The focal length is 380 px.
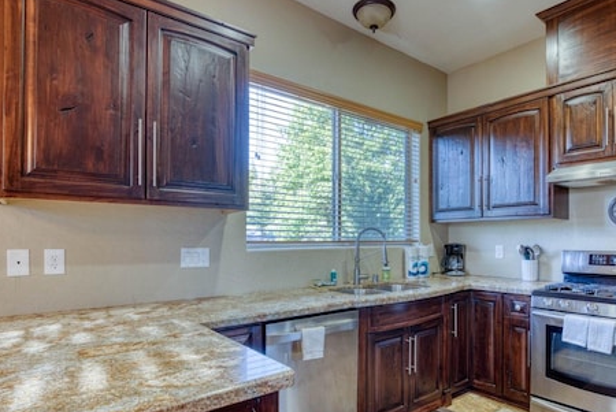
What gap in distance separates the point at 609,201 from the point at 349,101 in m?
2.14

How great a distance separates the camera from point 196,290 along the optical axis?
2.28 metres

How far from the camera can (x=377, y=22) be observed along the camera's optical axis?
3.01 meters

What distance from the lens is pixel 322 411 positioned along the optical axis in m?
2.09

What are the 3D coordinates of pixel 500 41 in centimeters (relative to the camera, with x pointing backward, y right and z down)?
(-356, 170, -144)

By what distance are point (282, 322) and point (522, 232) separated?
2573 mm

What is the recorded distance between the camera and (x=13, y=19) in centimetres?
155

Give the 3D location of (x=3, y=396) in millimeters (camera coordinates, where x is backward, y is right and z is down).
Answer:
(-857, -722, 451)

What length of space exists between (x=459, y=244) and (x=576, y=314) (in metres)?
1.50

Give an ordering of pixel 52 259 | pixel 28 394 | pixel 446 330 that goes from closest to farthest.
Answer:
pixel 28 394, pixel 52 259, pixel 446 330

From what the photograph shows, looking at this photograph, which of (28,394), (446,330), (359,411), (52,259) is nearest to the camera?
(28,394)

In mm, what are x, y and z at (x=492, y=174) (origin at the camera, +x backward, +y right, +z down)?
(-3395, 1592, -261)

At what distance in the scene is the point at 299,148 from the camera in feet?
9.53

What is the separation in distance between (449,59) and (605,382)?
2.99 m

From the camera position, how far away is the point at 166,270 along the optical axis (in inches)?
86.0

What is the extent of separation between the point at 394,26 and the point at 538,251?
2.25 metres

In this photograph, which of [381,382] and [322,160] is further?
[322,160]

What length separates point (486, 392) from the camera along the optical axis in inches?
117

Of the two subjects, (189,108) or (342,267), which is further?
(342,267)

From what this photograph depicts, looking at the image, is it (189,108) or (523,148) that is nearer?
(189,108)

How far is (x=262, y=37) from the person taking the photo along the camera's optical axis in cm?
274

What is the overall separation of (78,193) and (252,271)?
1.19 meters

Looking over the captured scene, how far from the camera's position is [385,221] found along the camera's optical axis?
3.49 m
